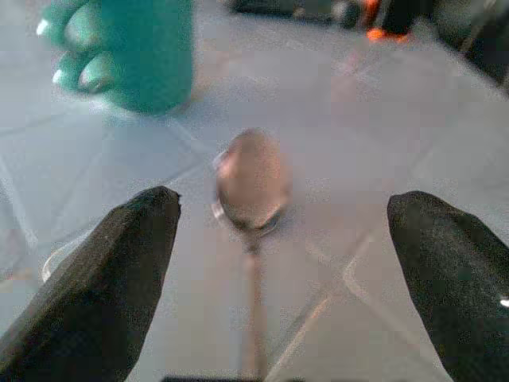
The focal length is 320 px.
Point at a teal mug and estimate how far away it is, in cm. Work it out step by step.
Location: (131, 56)
Opposite edges: (64, 56), (192, 56)
Size in the image = 192 - 64 = 128 px
Physical size ≈ 8.1 cm
Depth = focal length × physical size / size in the image = 320 × 8.1 / 128 = 20.2 cm
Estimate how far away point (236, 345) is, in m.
0.127
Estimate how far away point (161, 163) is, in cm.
20.9
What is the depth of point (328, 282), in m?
0.154
